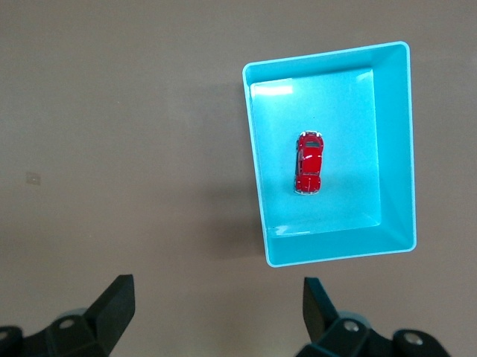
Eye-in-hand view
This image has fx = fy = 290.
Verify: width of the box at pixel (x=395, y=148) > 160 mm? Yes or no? Yes.
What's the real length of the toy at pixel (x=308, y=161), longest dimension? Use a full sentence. Lengthwise, the toy at pixel (x=308, y=161) comes in at around 109 mm.
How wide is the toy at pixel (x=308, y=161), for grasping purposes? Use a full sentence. In reality, the toy at pixel (x=308, y=161) is 43 mm wide.
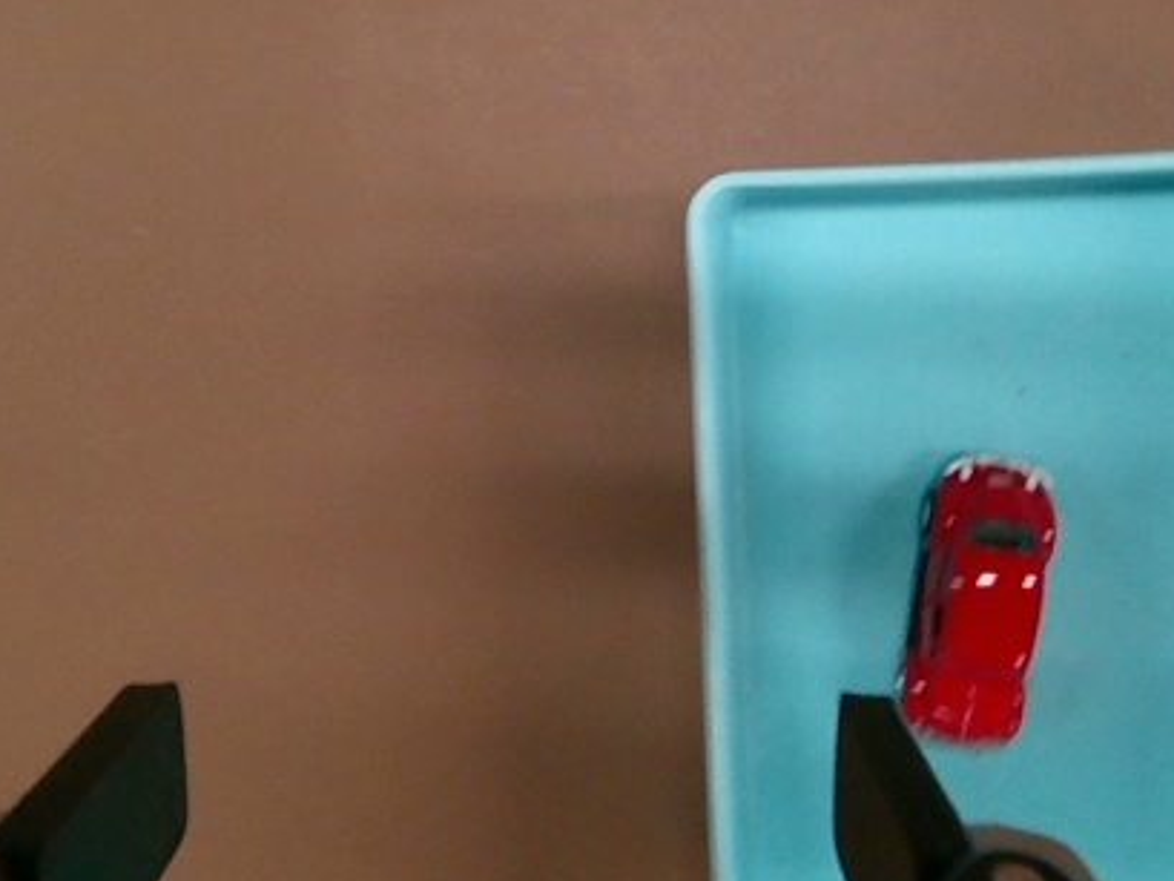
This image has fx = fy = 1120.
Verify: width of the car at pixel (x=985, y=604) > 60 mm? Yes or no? No.
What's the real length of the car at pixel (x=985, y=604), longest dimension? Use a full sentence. Lengthwise, the car at pixel (x=985, y=604) comes in at around 107 mm.
